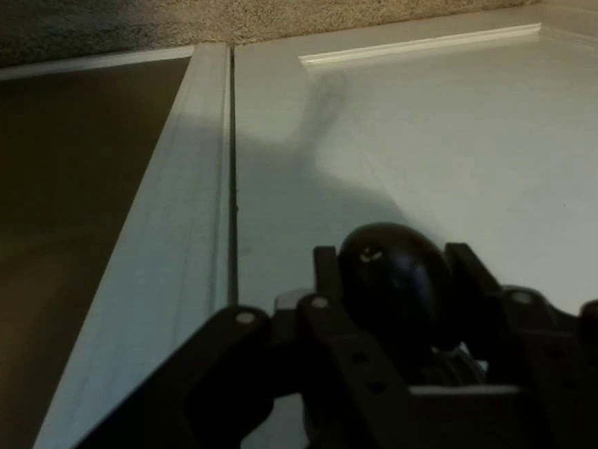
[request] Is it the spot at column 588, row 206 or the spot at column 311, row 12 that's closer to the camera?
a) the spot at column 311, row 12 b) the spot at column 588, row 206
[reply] b
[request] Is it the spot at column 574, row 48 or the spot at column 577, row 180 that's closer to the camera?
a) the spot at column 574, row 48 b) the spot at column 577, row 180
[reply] b
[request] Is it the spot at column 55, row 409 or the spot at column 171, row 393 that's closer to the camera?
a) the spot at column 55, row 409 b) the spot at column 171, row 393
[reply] b
